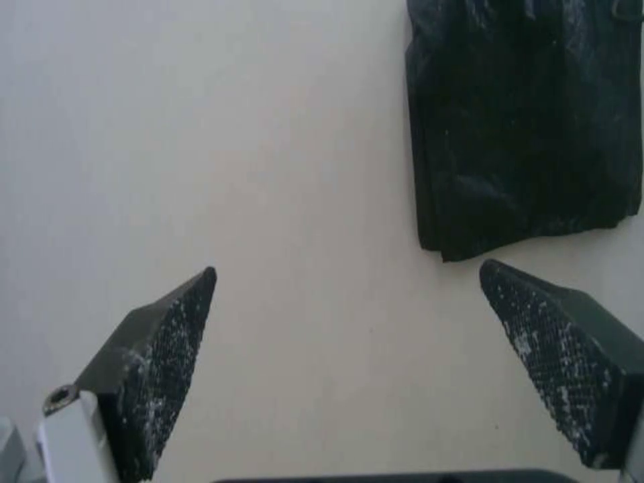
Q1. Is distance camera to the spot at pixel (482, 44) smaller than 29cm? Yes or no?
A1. no

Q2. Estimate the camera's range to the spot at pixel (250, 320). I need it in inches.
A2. 20.8in

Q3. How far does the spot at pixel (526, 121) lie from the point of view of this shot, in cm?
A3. 43.0cm

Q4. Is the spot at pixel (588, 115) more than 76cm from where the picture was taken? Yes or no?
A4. no

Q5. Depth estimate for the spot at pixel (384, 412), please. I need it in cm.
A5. 54.8cm

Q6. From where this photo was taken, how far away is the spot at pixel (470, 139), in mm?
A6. 444mm

